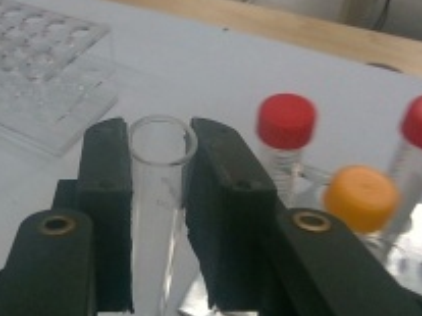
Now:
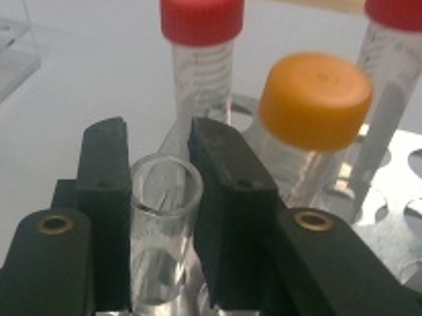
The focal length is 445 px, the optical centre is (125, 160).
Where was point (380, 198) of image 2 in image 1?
[402, 255]
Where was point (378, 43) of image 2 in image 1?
[406, 151]
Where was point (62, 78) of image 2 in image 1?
[136, 114]
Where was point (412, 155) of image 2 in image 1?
out of view
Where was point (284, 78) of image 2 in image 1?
[341, 185]
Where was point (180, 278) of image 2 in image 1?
hidden
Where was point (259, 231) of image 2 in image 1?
on the gripper
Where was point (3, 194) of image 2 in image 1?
hidden
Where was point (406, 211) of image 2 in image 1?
out of view
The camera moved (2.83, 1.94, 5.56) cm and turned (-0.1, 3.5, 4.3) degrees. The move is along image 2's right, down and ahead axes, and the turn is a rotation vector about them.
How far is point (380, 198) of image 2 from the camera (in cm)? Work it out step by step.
Match in image 1: (402, 255)
Lens distortion: small
Without the rotation = (402, 255) rotated by (0.1, -3.5, -4.3) degrees = (372, 232)
Shift in y = 232 - 198 = 34 px
Pixels from centre = 232 - 160 = 72 px
Depth = (focal length * move down - pixels from centre * move ahead) / shift = (445 * 1.94 - 72 * 5.56) / 34 = (863.3 - 400.32) / 34 = 462.98 / 34 = 13.6 cm
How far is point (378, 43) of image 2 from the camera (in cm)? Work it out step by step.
Match in image 1: (406, 151)
Lens distortion: small
Without the rotation = (406, 151) rotated by (0.1, -3.5, -4.3) degrees = (368, 131)
Shift in y = 131 - 43 = 88 px
Pixels from centre = 131 - 160 = -29 px
Depth = (focal length * move down - pixels from centre * move ahead) / shift = (445 * 1.94 - (-29) * 5.56) / 88 = (863.3 - (-161.24)) / 88 = 1024.54 / 88 = 11.6 cm
